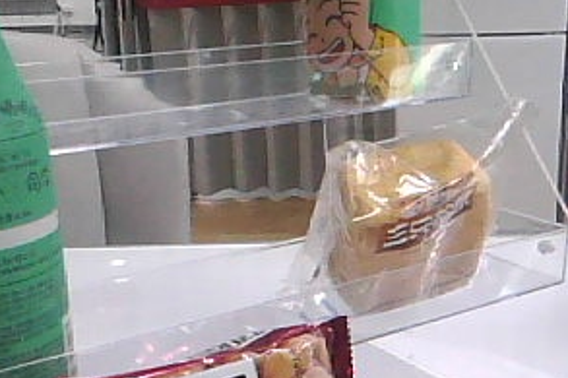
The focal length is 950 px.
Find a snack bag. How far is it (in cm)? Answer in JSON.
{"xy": [402, 220], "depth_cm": 41.9}
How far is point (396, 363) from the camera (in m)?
0.656
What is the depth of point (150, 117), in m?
0.435
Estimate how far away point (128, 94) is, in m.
0.427
